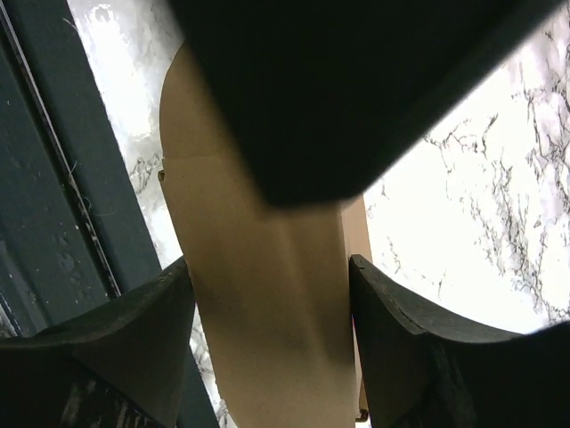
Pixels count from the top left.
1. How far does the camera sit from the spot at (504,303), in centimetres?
27.9 cm
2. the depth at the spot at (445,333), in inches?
2.6 in
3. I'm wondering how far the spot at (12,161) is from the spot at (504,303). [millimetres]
359 mm
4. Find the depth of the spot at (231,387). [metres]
0.144 m
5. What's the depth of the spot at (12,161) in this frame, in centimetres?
20.1 cm
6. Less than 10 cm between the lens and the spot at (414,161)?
nope
